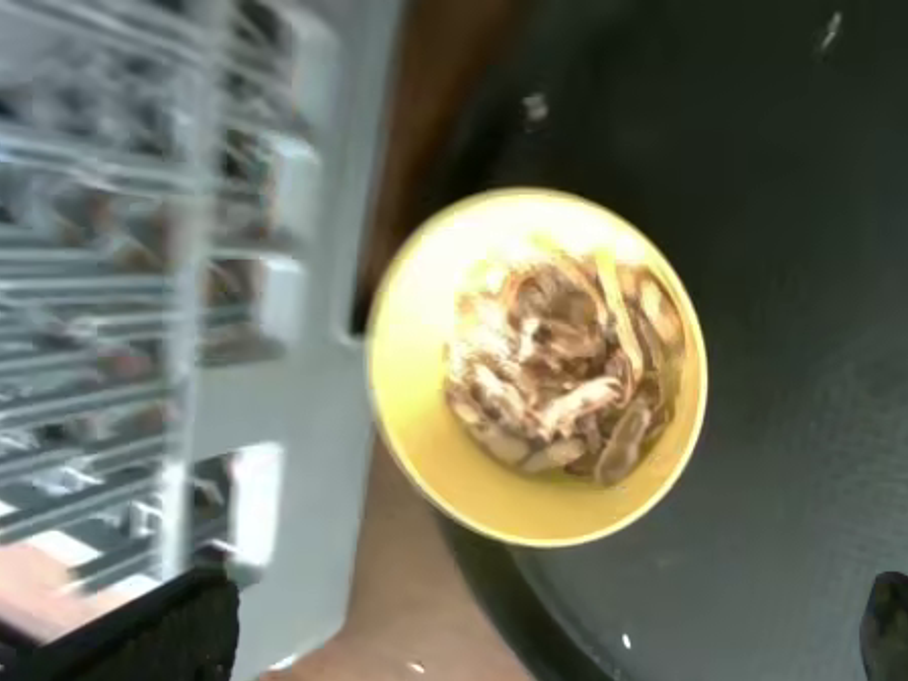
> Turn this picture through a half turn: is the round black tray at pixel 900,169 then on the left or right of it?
left
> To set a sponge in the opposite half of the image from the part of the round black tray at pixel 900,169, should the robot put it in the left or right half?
left
